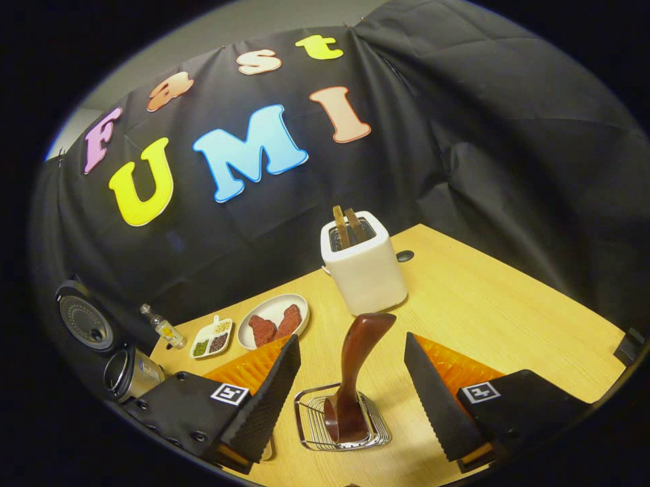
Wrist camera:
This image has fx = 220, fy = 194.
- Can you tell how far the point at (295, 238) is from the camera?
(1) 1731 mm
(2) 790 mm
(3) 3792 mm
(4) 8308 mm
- (2)
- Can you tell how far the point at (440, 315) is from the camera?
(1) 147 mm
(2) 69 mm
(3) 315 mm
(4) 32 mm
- (3)
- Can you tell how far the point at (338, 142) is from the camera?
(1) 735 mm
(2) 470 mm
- (1)
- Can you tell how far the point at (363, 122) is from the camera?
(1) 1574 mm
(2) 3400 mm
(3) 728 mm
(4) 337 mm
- (3)
